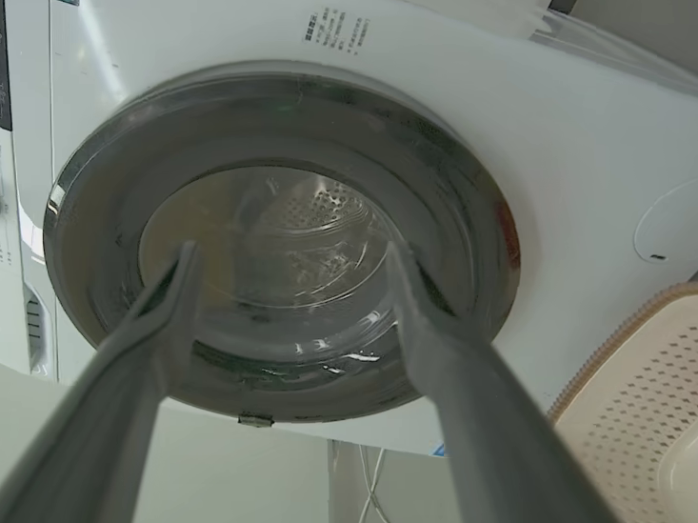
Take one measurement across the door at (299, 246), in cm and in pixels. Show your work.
Actual span: about 45.7 cm
Edge pixels: (44, 243), (507, 249)
Apparent span = sqrt((507 - 44)^2 + (249 - 243)^2) = 463 px
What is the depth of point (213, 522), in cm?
126.0
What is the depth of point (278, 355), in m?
0.645
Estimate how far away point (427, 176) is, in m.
0.407
